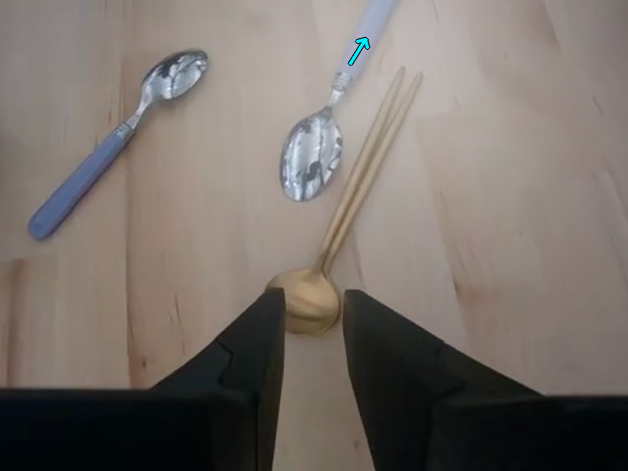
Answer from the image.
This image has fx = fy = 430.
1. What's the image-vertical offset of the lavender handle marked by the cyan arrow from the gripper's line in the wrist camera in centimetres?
8.3 centimetres up
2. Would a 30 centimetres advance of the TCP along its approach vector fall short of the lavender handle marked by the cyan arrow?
no
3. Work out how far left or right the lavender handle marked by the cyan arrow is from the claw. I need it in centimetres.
4.2 centimetres to the right
